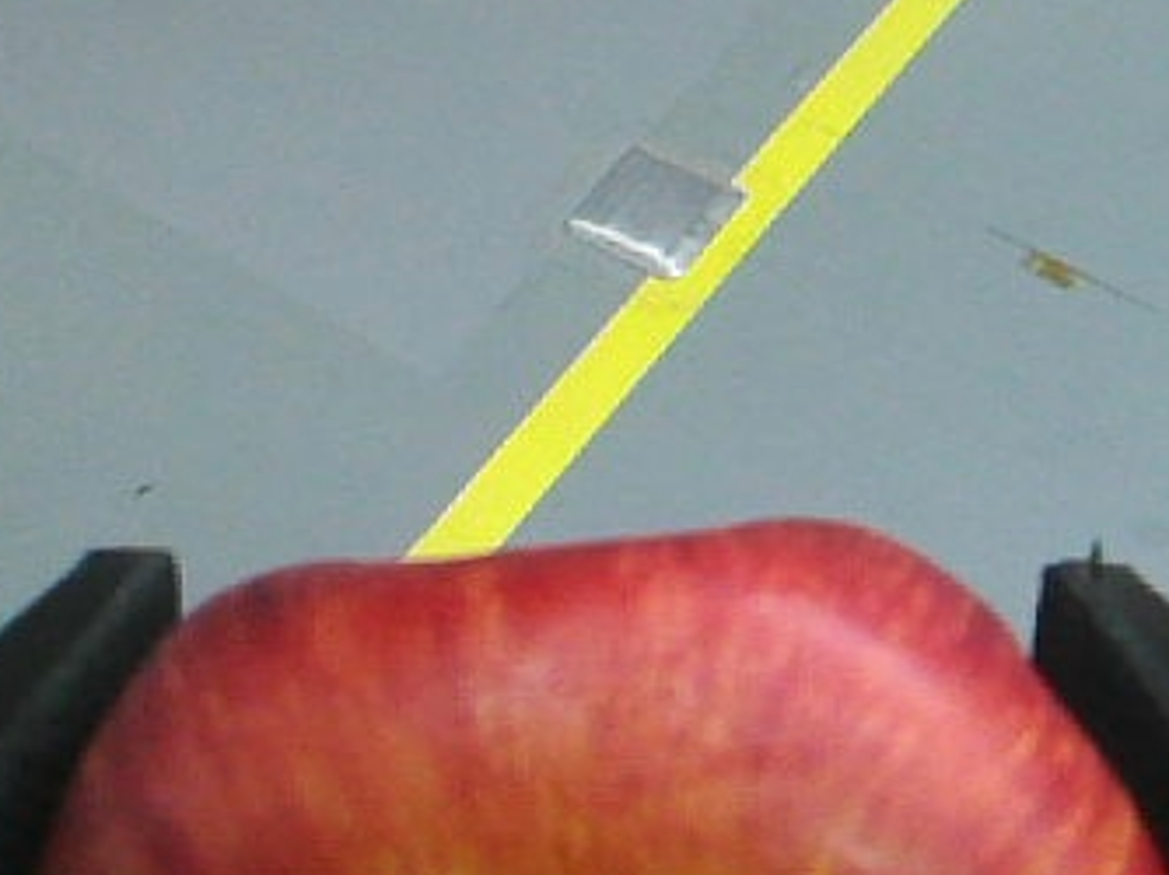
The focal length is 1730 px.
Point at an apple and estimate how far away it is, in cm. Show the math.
Position in the image: (701, 838)
Opposite edges: (54, 833), (1142, 833)
Apparent size = 1142 - 54 = 1088 px
Physical size ~ 6.1 cm
Distance from the camera = focal length * physical size / apparent size = 1730 * 6.1 / 1088 = 9.7 cm
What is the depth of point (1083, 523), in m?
1.257
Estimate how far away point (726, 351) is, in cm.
138.4
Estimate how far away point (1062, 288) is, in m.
1.394
